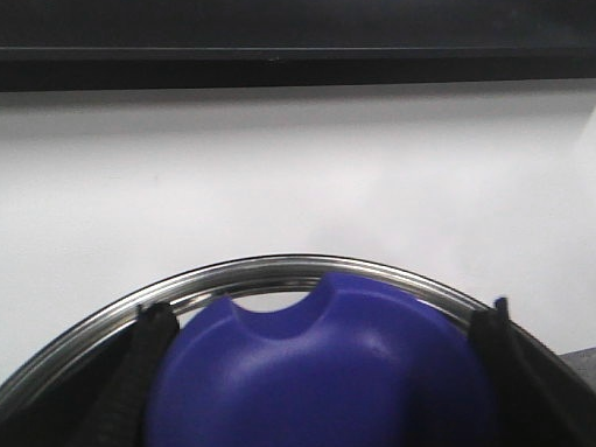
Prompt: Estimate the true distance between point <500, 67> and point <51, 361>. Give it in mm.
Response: 320mm

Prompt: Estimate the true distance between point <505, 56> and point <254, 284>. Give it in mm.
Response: 279mm

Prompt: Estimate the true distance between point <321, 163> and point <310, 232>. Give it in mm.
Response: 56mm

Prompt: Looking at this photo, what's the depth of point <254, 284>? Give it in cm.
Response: 14.4cm

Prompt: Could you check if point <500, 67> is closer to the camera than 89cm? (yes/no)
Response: Yes

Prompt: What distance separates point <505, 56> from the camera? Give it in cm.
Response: 35.1cm

